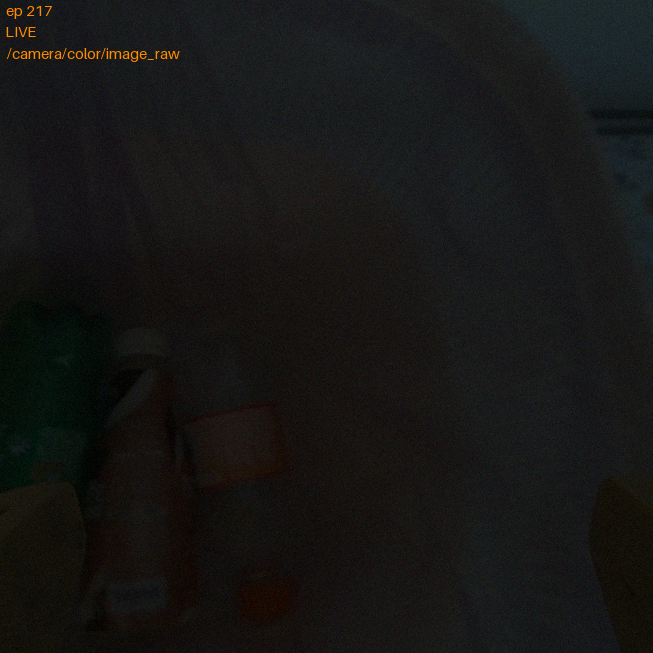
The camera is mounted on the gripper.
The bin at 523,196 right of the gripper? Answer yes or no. Yes
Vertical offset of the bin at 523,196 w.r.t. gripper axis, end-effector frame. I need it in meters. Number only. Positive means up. 0.007
